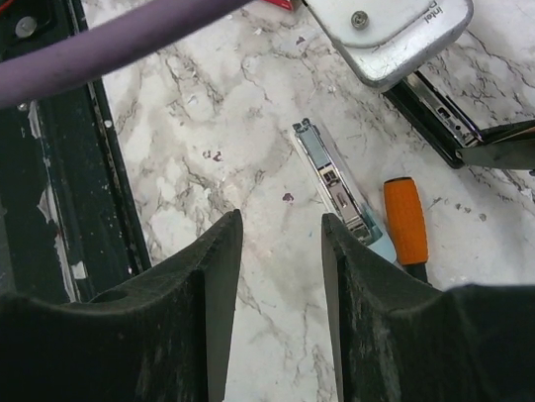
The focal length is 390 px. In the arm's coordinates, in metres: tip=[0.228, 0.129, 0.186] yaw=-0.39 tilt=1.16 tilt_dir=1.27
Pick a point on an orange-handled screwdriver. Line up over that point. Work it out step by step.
Orange-handled screwdriver: pixel (404, 213)
Where the gripper would land: (336, 255)
Gap right in the image ≈ 0.055 m
Gap up in the image ≈ 0.027 m
Image right, in the arm's axes = (cos(yaw), sin(yaw)) = (cos(-0.39), sin(-0.39)) = (0.925, -0.380)
Image up, in the arm's axes = (-sin(yaw), cos(yaw)) = (0.380, 0.925)
Move = gap right × image right + gap up × image up = 0.055 × (0.925, -0.380) + 0.027 × (0.380, 0.925) = (0.061, 0.004) m
Goal = tip + move = (0.228, 0.129) + (0.061, 0.004) = (0.289, 0.133) m
Length of the move = √(0.061² + 0.004²) = 0.061 m
Already lined up (within 0.02 m)? 0.061 ≥ 0.02, so no
